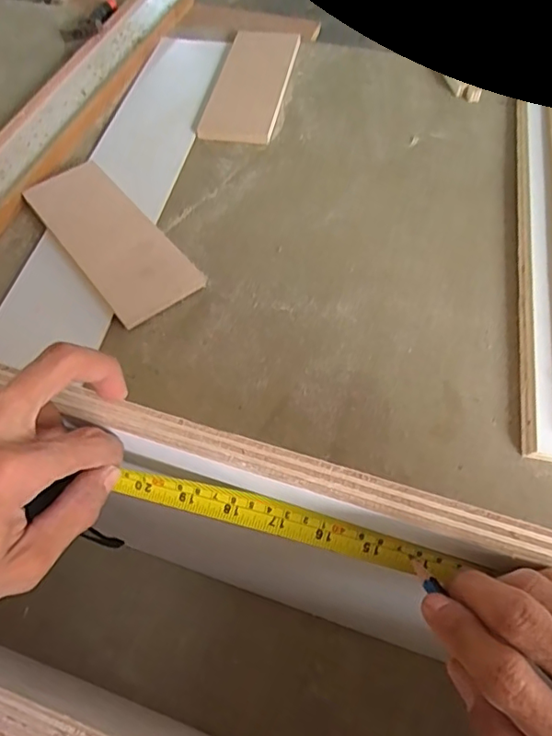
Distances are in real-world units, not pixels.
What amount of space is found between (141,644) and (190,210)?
0.591m

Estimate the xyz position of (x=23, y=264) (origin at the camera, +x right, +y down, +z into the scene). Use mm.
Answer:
(-363, -149, 795)

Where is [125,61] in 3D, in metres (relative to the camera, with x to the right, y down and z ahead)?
(-0.275, -0.562, 1.014)

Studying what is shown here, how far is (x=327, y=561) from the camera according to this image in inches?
21.09

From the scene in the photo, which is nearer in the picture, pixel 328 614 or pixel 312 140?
pixel 328 614

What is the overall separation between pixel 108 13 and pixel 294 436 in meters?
0.944

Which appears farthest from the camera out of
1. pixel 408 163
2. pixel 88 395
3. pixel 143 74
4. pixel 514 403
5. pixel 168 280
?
pixel 143 74

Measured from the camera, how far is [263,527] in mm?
297

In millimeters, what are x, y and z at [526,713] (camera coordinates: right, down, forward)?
(89, 123, 197)

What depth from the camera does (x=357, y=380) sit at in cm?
67.9

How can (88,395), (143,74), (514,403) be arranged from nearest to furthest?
(88,395) < (514,403) < (143,74)

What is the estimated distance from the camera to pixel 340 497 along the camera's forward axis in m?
0.268

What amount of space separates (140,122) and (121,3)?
345 mm

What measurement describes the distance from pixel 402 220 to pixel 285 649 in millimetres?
592

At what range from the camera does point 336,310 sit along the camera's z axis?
73.7cm

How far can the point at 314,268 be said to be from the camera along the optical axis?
2.540ft

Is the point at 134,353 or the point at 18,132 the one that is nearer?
the point at 134,353

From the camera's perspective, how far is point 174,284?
752mm

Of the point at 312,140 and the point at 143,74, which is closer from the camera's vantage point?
the point at 312,140

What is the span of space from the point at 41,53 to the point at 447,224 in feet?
2.790

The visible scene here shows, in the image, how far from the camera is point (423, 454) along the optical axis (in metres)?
0.623

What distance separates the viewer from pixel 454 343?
27.58 inches

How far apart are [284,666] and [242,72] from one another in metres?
0.945
